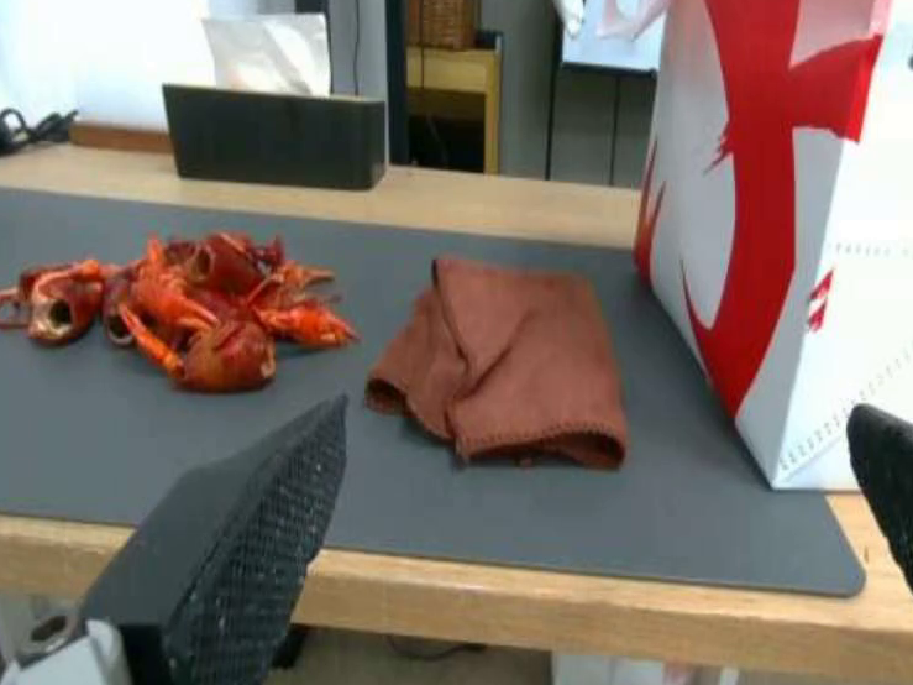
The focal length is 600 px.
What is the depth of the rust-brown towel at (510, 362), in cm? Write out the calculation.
Real span ≈ 13.8 cm
Opposite edges: (380, 355), (619, 368)
Span in the image = √((619 - 380)² + (368 - 355)²) = 239 px
Depth = focal length × real span / span in the image = 600 × 13.8 / 239 = 34.6 cm
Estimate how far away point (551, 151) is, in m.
2.661
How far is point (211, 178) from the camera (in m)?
0.694
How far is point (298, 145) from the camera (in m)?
0.687
